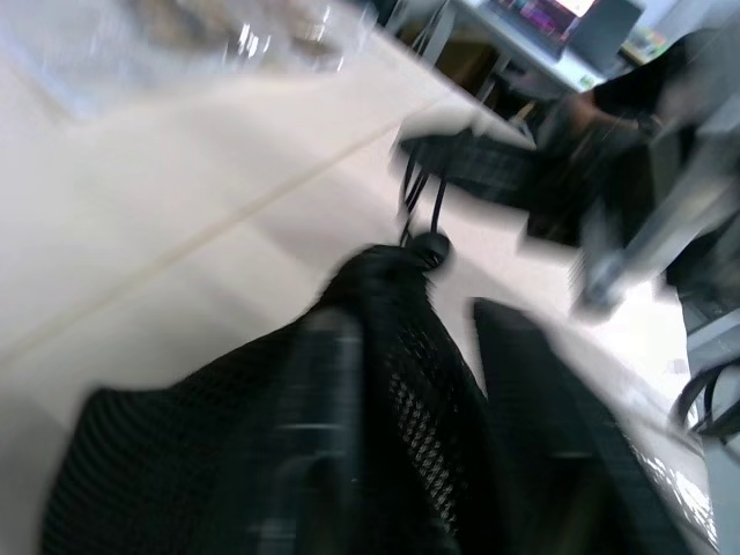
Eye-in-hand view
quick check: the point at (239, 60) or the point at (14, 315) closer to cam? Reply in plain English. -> Closer: the point at (14, 315)
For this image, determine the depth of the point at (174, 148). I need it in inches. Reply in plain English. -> That's 11.6 in.
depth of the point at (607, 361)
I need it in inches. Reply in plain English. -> The depth is 15.3 in.
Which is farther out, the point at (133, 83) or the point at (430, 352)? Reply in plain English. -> The point at (133, 83) is the farther one.
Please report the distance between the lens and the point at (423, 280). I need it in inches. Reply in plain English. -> The depth is 4.4 in.
